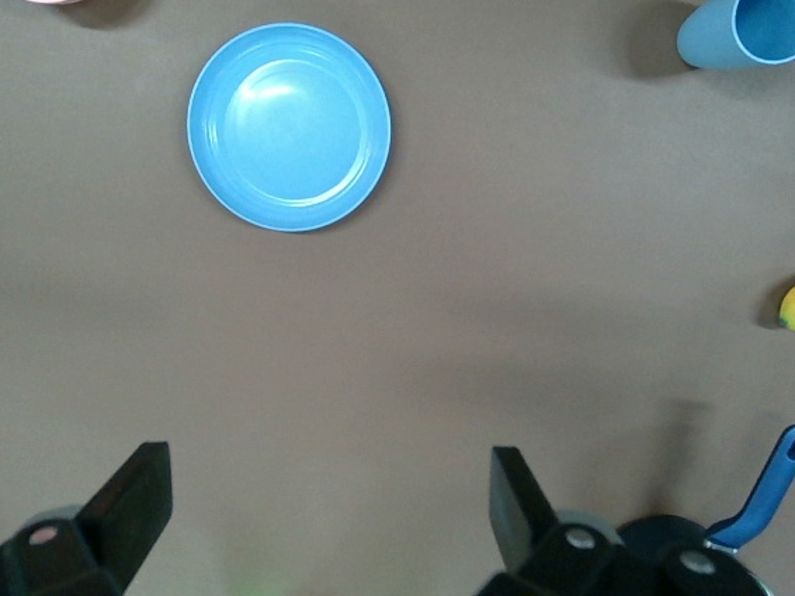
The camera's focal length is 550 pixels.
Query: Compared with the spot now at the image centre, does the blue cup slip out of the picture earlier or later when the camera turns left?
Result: earlier
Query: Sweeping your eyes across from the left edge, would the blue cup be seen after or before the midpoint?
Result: after
